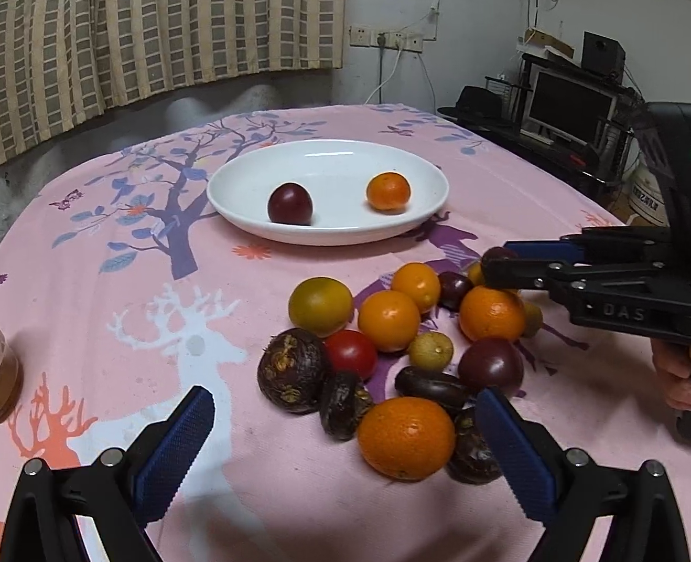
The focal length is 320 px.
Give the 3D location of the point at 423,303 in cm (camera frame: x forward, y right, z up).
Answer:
(20.1, 5.0, -1.4)

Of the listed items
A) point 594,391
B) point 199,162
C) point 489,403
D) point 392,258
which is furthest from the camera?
point 199,162

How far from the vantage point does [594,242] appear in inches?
6.46

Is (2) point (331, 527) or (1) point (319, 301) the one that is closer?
(2) point (331, 527)

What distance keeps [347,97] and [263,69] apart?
0.374 metres

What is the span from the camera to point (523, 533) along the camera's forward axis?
10.5 centimetres

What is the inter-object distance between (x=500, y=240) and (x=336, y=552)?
0.299m

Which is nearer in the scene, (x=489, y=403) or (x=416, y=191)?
(x=489, y=403)

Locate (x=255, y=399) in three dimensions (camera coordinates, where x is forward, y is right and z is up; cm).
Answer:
(16.9, -5.1, -6.6)

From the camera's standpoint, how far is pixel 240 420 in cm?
15.8

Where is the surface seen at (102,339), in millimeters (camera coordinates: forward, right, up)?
(188, -182, -40)

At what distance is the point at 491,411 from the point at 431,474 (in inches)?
2.13

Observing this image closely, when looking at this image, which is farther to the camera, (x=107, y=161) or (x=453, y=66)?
(x=453, y=66)

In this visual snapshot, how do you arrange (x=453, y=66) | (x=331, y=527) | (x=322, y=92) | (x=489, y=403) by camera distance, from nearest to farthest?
(x=489, y=403)
(x=331, y=527)
(x=322, y=92)
(x=453, y=66)

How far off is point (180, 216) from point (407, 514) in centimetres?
33.8

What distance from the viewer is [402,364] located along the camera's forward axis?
191 mm

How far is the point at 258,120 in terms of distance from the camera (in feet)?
1.898

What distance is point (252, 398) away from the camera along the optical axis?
16.9cm

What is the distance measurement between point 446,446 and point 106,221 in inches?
16.49

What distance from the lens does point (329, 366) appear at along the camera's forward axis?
0.532 feet

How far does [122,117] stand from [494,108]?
4.562 feet

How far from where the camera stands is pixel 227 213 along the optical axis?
0.255 m

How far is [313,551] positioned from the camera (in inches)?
4.18
